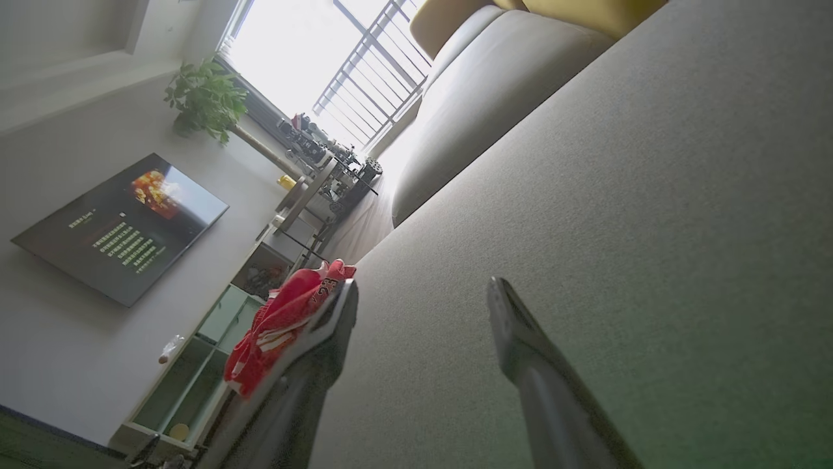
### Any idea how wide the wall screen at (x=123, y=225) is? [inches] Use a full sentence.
The physical width of the wall screen at (x=123, y=225) comes out to 29.9 in.

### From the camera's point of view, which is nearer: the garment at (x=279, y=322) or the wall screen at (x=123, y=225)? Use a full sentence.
Looking at the garment at (x=279, y=322) and the wall screen at (x=123, y=225), the camera sits closer to the garment.

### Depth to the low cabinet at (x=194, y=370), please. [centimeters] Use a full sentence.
The low cabinet at (x=194, y=370) lies at roughly 191.8 cm from the camera.

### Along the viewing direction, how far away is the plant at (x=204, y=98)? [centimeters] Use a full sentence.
Along the camera's viewing axis, the plant at (x=204, y=98) is 299.6 cm out.

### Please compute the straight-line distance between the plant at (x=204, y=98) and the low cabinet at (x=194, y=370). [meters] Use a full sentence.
Between the plant at (x=204, y=98) and the low cabinet at (x=194, y=370), the distance is 2.473 m.

